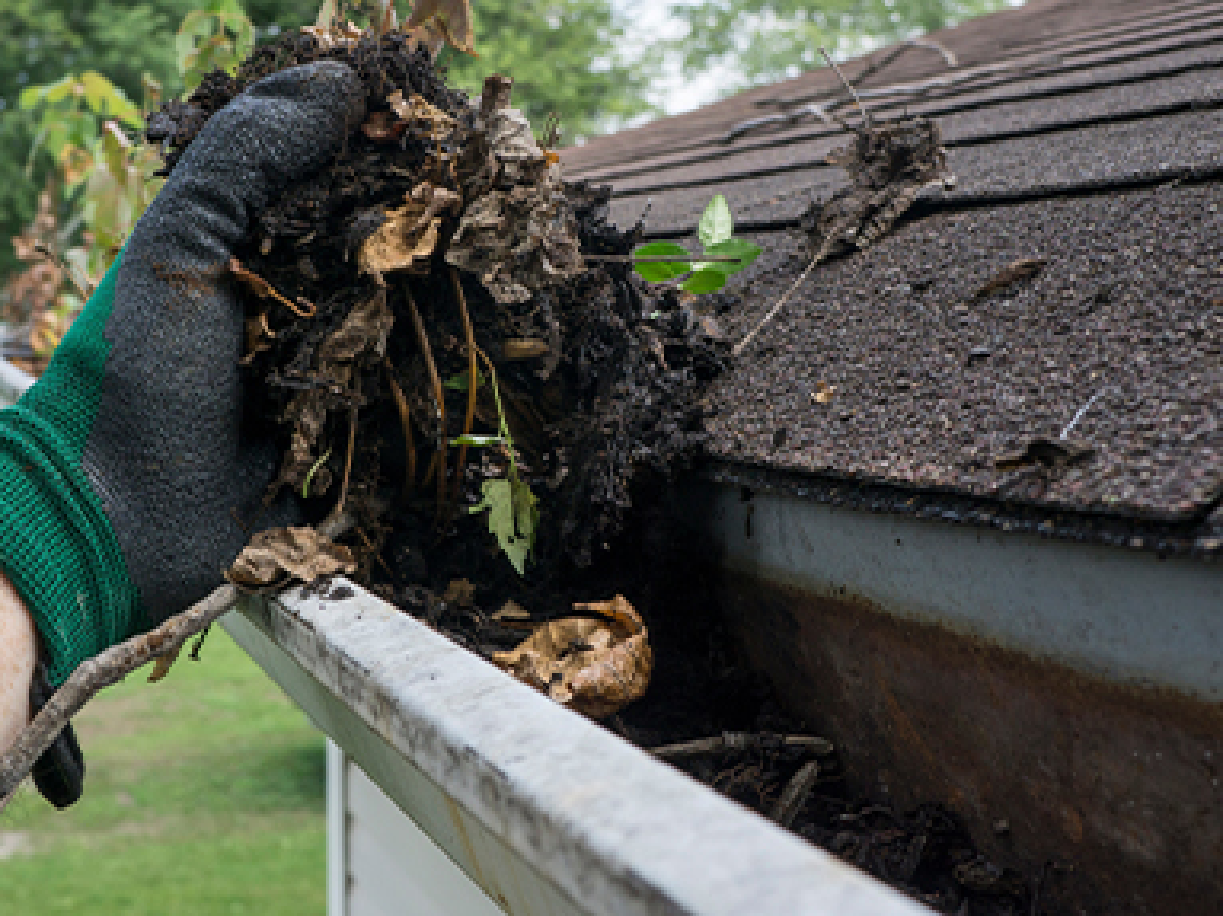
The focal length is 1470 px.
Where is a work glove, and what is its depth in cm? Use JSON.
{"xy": [145, 400], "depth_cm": 36.6}
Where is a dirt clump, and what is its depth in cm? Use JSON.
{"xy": [458, 343], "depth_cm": 36.5}
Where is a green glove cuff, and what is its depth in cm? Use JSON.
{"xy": [39, 502], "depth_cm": 36.0}
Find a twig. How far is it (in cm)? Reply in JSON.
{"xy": [97, 684], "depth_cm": 33.1}
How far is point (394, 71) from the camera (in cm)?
39.1
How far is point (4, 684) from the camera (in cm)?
33.8
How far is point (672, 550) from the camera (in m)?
0.358
